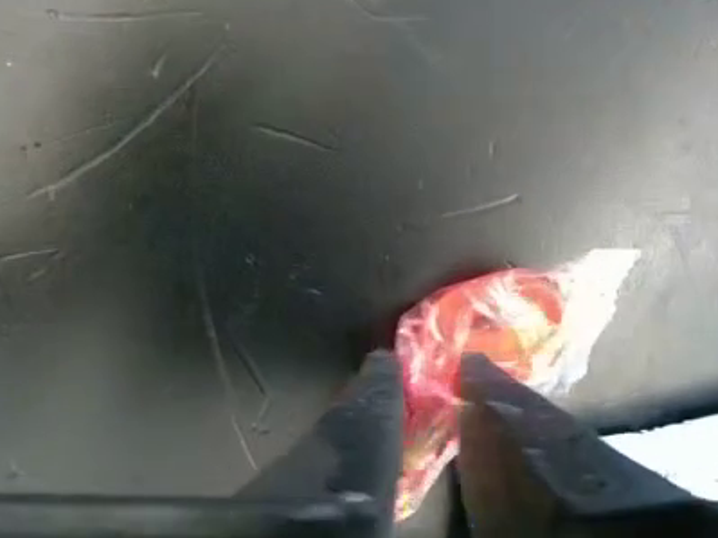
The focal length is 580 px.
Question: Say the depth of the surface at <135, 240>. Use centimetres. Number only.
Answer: 9.9

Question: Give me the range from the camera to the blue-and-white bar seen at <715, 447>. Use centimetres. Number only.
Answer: 14.4

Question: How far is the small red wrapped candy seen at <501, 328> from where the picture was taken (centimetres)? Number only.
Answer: 12.0

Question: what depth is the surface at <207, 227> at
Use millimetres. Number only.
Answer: 102

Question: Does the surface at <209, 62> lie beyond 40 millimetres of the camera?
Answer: Yes.

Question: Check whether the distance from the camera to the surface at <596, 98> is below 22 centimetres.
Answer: Yes.

